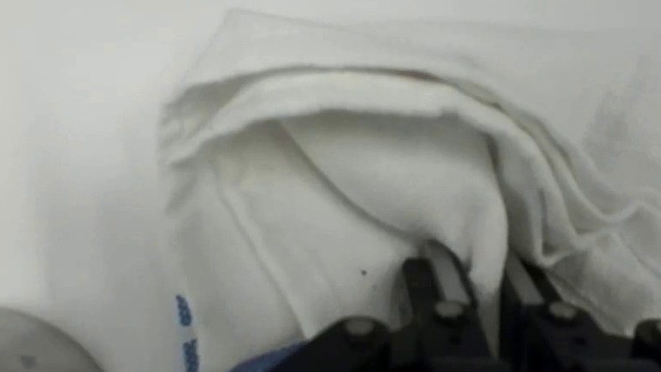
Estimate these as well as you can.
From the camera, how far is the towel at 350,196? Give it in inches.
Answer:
Roughly 6.7 inches.
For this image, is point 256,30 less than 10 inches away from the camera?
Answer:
Yes.
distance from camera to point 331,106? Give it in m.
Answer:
It's 0.162 meters away.
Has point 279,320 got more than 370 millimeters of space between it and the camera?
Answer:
No.
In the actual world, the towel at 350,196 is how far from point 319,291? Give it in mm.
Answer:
I'd say 29 millimeters.
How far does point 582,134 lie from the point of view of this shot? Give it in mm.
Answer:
Approximately 167 millimeters.
